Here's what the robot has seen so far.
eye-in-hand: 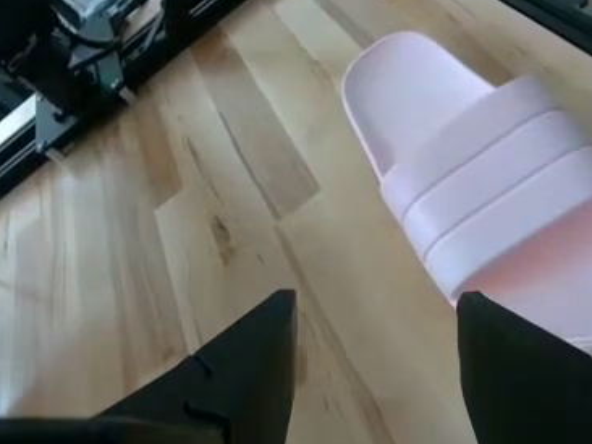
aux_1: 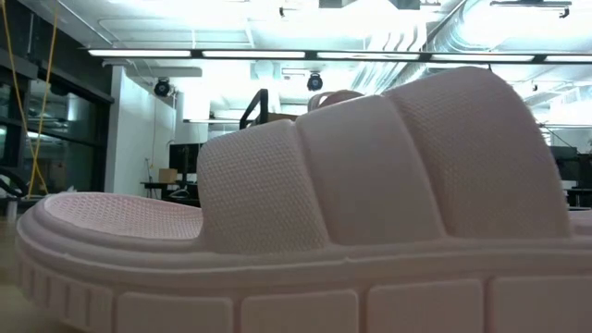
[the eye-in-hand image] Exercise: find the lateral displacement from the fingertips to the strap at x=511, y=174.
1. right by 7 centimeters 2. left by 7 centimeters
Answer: 1.
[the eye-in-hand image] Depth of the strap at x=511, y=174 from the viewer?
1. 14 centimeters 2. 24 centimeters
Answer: 2.
